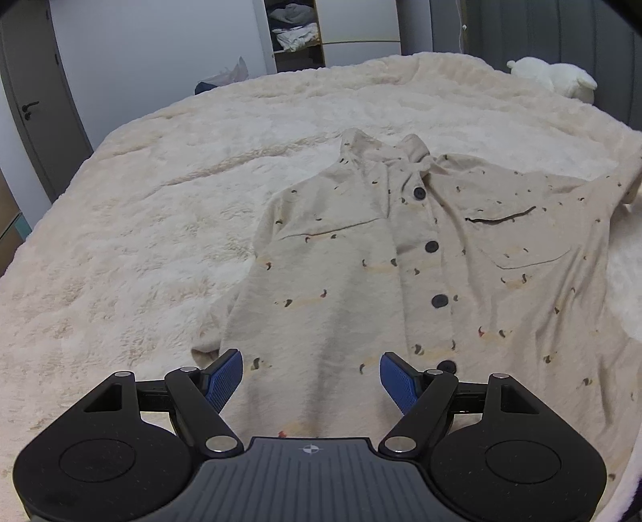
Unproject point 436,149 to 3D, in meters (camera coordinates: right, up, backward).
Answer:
(0.224, 0.241, -0.461)

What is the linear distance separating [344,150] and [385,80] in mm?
862

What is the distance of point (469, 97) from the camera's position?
74.1 centimetres

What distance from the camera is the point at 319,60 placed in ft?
5.16

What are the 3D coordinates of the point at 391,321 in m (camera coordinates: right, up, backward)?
(0.060, -0.027, -0.217)

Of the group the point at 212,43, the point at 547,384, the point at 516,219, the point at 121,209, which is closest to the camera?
the point at 547,384

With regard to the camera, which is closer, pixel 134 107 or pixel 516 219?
pixel 516 219

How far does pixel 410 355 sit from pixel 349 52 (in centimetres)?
204.5

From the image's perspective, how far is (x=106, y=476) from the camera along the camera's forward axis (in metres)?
0.04

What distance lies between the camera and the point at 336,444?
0.199 feet

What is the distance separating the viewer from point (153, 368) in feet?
0.75

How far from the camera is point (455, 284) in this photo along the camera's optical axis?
0.821 ft

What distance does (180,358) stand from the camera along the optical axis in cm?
23.6

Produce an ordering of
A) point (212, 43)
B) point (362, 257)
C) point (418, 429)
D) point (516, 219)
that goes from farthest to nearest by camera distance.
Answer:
1. point (212, 43)
2. point (516, 219)
3. point (362, 257)
4. point (418, 429)

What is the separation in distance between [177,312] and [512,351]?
302mm

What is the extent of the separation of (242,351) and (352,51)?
206.6cm

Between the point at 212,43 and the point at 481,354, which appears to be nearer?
the point at 481,354

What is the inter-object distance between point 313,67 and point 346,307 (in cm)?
204.2

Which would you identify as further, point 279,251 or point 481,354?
point 279,251

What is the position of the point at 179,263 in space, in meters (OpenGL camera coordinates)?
(-0.154, 0.025, -0.328)

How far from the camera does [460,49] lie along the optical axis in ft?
3.75

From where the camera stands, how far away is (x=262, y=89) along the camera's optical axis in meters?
0.96

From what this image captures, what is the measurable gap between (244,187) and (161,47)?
2155mm
